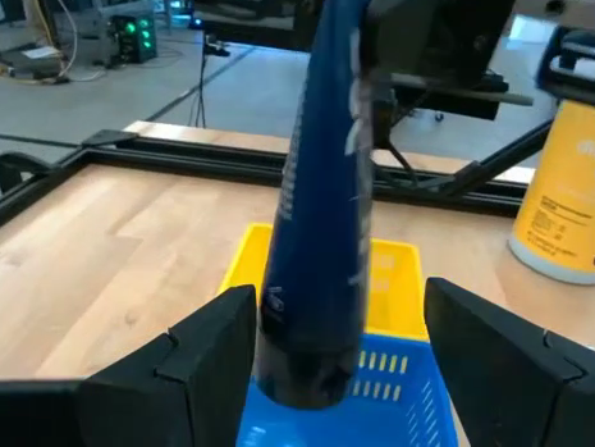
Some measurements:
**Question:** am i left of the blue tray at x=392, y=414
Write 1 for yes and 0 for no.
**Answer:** 1

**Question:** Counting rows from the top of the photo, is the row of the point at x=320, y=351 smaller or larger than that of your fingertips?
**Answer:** larger

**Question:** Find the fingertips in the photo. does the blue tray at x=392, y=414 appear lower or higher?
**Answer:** lower

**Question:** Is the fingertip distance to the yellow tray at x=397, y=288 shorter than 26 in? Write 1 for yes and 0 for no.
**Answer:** 1

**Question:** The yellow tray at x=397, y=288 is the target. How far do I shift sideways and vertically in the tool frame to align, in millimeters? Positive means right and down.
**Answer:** [75, 126]

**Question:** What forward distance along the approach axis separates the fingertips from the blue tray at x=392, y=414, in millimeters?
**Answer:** 128

